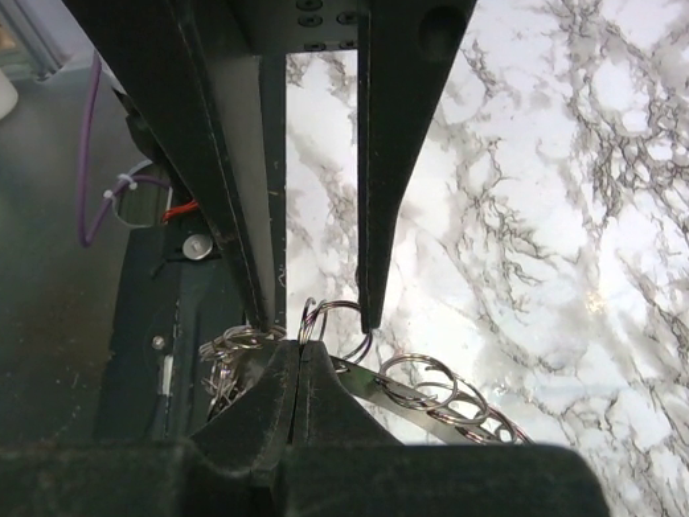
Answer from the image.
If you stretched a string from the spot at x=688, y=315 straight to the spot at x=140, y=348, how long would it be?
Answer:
I get 45.0 centimeters.
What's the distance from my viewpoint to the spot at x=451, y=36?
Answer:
It's 9.1 centimeters away.
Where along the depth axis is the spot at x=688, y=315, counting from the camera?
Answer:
Looks like 40.7 centimeters.
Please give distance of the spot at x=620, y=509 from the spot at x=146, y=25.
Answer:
~38.9 centimeters
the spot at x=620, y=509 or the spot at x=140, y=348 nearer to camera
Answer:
Looks like the spot at x=620, y=509.
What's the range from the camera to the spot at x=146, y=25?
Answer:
The camera is 8.6 centimeters from the spot at x=146, y=25.
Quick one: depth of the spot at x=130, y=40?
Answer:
About 8.8 centimeters.
